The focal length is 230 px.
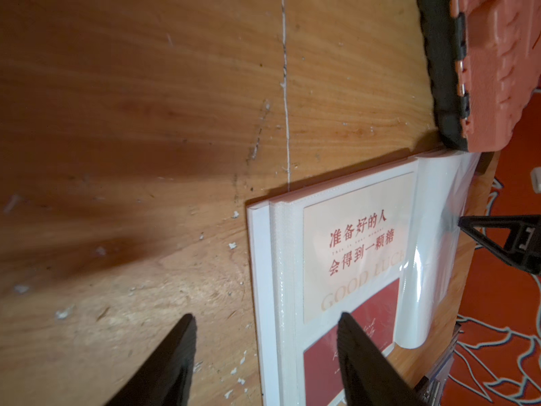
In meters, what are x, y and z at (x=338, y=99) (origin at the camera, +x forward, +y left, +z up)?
(0.160, -0.048, 0.068)

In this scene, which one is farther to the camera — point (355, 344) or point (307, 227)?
point (307, 227)

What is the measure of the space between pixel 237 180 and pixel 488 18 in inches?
8.41

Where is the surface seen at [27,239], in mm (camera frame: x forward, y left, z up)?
(82, 89, -12)

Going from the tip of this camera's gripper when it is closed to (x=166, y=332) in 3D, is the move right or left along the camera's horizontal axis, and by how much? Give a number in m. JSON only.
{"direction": "left", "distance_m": 0.054}

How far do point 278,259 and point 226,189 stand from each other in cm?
5.8

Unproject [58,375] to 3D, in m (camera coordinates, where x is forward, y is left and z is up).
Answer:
(0.098, 0.091, -0.069)

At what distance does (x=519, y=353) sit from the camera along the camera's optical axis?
1.773 ft

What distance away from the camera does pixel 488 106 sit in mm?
211

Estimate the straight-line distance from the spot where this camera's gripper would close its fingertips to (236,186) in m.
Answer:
0.066

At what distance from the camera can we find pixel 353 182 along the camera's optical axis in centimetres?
17.8

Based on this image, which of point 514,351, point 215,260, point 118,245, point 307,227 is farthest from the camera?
point 514,351

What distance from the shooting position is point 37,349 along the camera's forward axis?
9.1 cm

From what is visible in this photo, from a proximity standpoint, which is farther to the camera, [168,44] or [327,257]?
[327,257]

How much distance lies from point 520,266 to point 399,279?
0.627 feet

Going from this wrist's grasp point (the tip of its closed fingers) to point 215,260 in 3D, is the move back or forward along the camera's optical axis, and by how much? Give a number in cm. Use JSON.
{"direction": "forward", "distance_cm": 3.3}

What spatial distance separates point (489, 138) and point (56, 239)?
0.345m

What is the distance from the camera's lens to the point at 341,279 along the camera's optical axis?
0.650 feet

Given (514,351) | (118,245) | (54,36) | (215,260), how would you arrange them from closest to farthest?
(54,36)
(118,245)
(215,260)
(514,351)

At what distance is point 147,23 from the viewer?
87 millimetres

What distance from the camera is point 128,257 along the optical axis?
0.103 meters

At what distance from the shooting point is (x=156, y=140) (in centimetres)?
9.9

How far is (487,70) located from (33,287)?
0.321m

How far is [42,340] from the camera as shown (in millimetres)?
91

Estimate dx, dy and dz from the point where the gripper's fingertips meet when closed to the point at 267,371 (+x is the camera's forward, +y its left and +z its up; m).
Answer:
(0.081, 0.001, -0.073)

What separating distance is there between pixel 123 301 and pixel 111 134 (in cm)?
7.2

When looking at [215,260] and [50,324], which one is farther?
[215,260]
